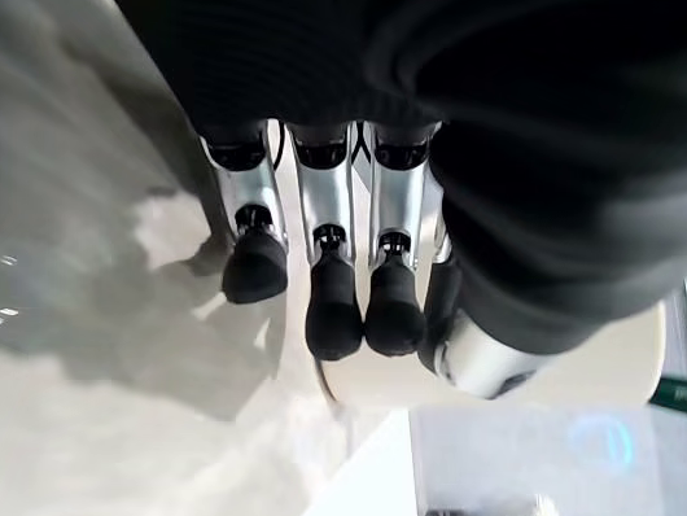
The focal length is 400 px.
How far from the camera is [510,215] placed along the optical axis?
0.061 meters

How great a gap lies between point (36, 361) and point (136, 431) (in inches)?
1.17

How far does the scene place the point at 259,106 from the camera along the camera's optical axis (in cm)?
8.7

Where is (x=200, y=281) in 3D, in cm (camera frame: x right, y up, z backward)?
(-4.7, -0.8, -13.7)

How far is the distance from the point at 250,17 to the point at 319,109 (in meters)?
0.020

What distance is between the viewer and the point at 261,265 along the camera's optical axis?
0.121 m

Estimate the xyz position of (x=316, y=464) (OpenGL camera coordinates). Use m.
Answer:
(-0.014, -0.106, -0.198)

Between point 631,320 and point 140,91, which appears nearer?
point 140,91

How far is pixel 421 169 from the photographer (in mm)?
128

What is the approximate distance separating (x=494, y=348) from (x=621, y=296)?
1.34 inches

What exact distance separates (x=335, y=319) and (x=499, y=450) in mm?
476

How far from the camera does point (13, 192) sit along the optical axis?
9.7 centimetres

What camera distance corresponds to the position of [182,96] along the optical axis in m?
0.092

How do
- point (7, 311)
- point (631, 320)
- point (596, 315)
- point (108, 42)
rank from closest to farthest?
point (596, 315) → point (7, 311) → point (108, 42) → point (631, 320)

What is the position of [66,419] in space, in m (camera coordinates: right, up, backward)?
(-0.064, -0.038, -0.095)

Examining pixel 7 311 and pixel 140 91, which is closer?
pixel 7 311

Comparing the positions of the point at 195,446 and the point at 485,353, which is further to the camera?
the point at 195,446

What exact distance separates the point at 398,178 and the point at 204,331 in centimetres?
8.0

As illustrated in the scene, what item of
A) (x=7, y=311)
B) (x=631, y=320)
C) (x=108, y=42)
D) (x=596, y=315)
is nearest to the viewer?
(x=596, y=315)

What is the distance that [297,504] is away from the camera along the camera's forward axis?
6.79 inches

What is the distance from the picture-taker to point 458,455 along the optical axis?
0.501 m

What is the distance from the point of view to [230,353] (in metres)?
0.145

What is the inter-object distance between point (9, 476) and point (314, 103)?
0.100 m
